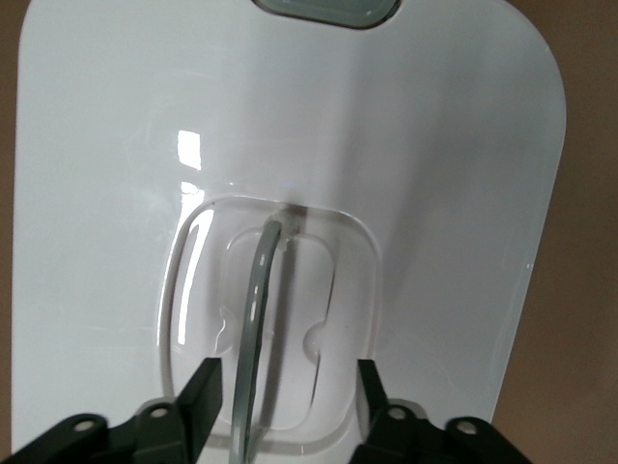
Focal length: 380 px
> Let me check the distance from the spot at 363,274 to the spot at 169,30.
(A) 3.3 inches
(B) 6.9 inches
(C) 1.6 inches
B
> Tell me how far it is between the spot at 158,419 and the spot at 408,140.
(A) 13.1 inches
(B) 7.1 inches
B
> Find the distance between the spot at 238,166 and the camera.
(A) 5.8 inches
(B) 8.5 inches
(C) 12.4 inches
B
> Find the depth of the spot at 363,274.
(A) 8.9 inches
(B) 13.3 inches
A
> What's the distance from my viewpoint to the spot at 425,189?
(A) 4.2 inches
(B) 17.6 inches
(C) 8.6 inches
C
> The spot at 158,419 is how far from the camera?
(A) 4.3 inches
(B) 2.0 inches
A
